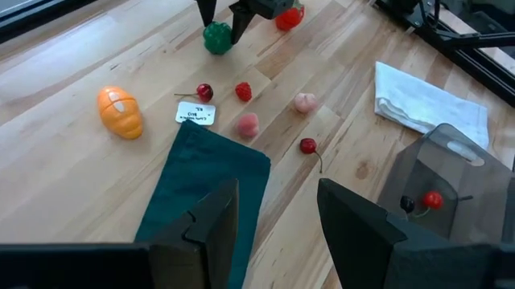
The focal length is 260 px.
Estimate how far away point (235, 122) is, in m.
0.37
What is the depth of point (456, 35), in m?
0.57
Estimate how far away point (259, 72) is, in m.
0.42
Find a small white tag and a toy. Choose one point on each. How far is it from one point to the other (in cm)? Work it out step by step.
Small white tag: pixel (197, 114), depth ≈ 35.5 cm
Toy: pixel (217, 38), depth ≈ 37.8 cm
Difference across the image ≈ 11.7 cm
Depth difference = 37.8 - 35.5 = 2.3 cm
Straight-line distance = sqrt(difference across the image^2 + depth difference^2) = sqrt(11.7^2 + 2.3^2) = 11.9 cm
